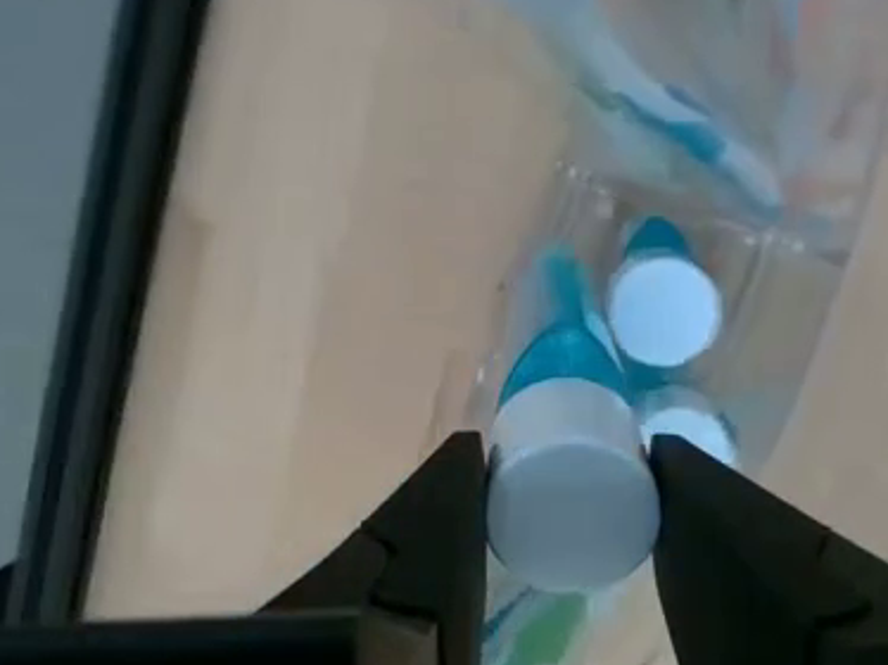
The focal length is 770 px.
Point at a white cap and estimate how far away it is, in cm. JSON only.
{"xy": [571, 476], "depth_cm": 9.1}
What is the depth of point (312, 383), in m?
0.275
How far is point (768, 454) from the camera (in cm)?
25.2
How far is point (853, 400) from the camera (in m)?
0.245
